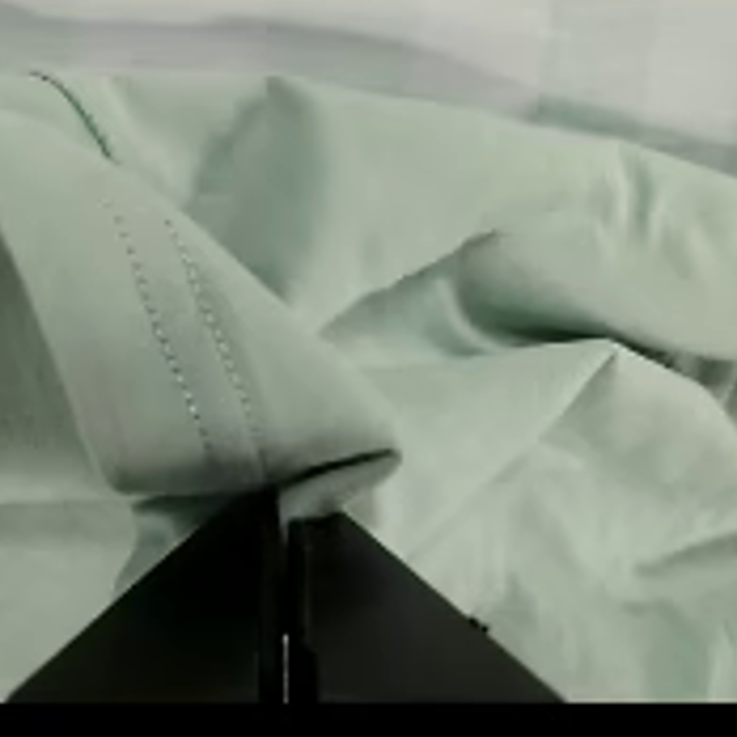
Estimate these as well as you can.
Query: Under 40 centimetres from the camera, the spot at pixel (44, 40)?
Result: Yep.
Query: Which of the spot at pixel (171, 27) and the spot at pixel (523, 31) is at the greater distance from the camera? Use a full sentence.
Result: Looking at the spot at pixel (171, 27) and the spot at pixel (523, 31), the one further back is the spot at pixel (523, 31).
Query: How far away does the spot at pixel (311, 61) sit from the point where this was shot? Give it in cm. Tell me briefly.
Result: The depth of the spot at pixel (311, 61) is 21.0 centimetres.
